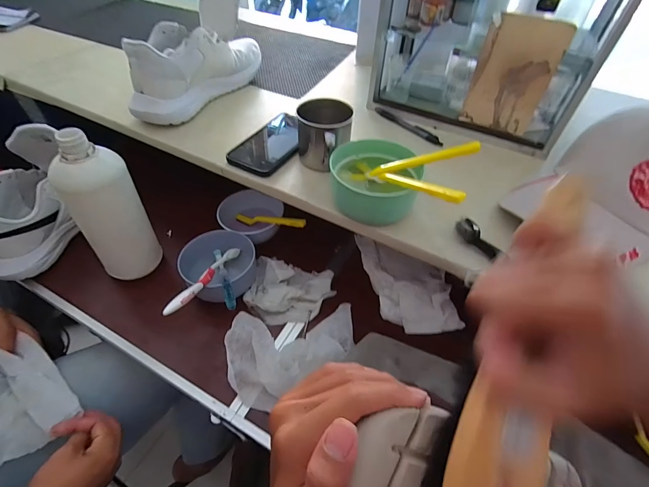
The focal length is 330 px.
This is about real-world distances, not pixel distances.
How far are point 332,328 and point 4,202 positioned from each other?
0.55 metres

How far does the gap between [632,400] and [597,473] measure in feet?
0.96

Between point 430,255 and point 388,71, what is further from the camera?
point 388,71

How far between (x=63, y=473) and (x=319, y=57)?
796 millimetres

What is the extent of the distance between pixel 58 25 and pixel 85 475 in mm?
1025

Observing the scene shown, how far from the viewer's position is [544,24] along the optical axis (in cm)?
40.3

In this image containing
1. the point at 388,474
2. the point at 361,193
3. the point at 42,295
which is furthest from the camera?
the point at 42,295

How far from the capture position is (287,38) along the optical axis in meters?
0.81

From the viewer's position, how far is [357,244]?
0.56 metres

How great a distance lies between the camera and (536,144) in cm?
50.2

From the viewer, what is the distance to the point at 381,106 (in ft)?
1.91

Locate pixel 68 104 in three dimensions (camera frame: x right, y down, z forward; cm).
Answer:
(-44.4, -24.1, 57.6)

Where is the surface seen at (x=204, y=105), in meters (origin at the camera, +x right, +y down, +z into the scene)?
(-0.208, -0.240, 0.577)

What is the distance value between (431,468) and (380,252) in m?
0.37

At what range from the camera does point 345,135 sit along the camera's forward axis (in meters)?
0.45

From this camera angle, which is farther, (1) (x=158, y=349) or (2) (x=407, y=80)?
(2) (x=407, y=80)

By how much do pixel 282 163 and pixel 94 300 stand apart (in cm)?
36.3

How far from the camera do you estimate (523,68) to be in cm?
44.7

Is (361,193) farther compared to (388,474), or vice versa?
(361,193)

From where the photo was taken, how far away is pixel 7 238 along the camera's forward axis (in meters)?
0.48

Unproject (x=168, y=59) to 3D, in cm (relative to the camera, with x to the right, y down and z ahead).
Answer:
(-22.9, -27.0, 48.8)

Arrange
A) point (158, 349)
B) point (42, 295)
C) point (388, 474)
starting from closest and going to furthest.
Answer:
point (388, 474) → point (158, 349) → point (42, 295)

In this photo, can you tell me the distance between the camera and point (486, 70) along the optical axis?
1.548 feet
